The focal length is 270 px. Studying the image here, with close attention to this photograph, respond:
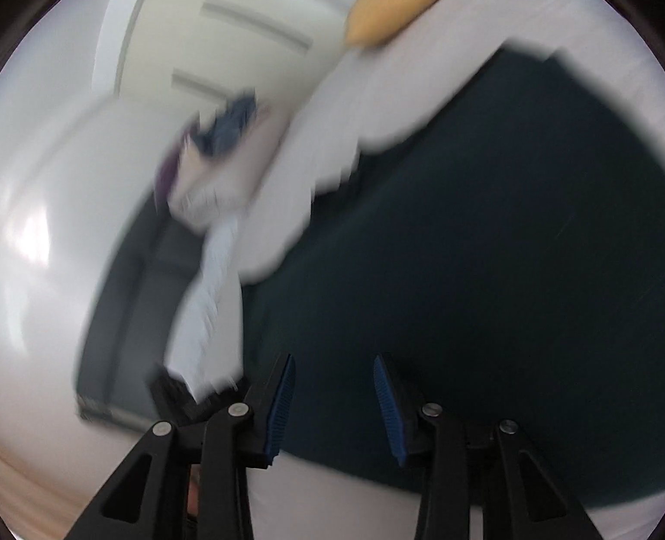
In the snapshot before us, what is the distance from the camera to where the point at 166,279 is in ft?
4.224

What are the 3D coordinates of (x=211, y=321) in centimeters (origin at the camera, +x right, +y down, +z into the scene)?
(-46.2, 18.9, 92.7)

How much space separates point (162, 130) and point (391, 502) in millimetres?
2582

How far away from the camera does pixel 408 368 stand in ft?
0.406

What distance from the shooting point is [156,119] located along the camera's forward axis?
5.590ft

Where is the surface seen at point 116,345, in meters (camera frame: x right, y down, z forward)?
(-1.120, 0.363, 0.993)

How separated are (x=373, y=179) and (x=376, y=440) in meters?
0.205

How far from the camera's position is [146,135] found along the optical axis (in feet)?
5.300

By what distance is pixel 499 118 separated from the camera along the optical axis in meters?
0.126

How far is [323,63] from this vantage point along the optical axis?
1.504m

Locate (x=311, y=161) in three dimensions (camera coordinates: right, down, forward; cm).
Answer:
(-4.1, -21.4, 49.3)

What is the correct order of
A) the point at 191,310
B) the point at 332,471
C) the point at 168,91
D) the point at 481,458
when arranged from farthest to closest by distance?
the point at 168,91, the point at 191,310, the point at 332,471, the point at 481,458

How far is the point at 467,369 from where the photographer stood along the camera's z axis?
0.320ft

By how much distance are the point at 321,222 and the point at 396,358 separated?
195 millimetres

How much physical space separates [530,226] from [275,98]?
7.408 ft

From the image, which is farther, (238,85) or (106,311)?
(238,85)

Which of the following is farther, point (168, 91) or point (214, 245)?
point (168, 91)

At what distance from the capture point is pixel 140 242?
1.268 meters

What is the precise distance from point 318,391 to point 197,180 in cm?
115.9

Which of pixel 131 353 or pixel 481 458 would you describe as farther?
pixel 131 353

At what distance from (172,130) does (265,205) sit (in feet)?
6.213

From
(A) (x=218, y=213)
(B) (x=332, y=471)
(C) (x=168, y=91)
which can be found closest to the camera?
(B) (x=332, y=471)

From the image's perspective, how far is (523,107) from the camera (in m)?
0.110
